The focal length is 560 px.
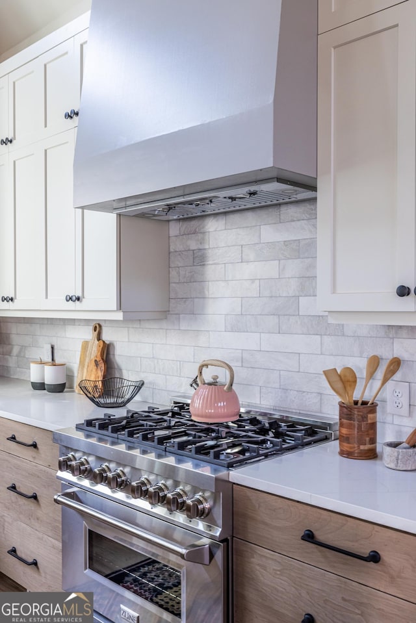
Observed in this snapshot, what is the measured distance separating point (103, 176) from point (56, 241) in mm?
727

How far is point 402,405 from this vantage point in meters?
1.90

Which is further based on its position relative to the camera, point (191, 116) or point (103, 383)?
point (103, 383)

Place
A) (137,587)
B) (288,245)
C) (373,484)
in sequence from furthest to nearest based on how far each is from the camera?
(288,245)
(137,587)
(373,484)

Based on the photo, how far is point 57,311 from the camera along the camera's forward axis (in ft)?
9.55

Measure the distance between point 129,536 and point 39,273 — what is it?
159 cm

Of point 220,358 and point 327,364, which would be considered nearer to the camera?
point 327,364

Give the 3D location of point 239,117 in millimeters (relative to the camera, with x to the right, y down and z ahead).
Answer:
(99, -609, 1767)

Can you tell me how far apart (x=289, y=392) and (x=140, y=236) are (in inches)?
39.9

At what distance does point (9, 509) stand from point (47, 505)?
0.39m

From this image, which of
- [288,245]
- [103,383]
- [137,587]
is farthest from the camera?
[103,383]

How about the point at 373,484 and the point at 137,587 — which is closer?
the point at 373,484

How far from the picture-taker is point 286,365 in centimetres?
227

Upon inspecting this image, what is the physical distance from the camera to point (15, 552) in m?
2.60

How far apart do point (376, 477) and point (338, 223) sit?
2.50 feet

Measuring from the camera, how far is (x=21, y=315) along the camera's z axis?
10.4 feet

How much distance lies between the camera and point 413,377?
6.18 feet

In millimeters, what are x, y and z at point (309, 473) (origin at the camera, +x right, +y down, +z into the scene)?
(287, 462, 1598)

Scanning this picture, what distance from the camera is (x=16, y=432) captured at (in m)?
2.56

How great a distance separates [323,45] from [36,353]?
266 centimetres

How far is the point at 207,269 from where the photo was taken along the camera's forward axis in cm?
259

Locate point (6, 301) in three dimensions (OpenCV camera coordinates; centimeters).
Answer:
(-117, -6, 325)

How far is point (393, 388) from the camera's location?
1927mm
